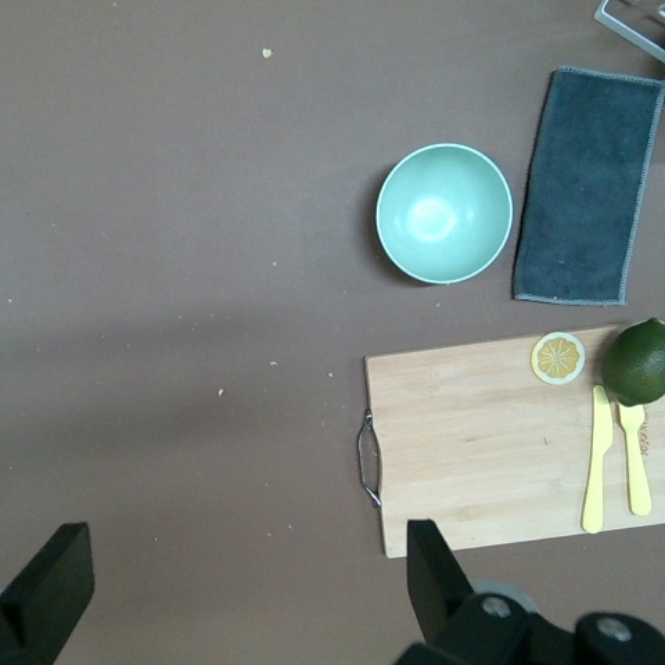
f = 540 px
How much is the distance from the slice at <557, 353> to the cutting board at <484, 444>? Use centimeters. 12.6 centimeters
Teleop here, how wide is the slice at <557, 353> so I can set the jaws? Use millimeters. 60 millimeters
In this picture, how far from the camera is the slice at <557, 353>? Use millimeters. 577 millimeters
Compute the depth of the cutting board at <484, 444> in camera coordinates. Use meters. 0.594 meters
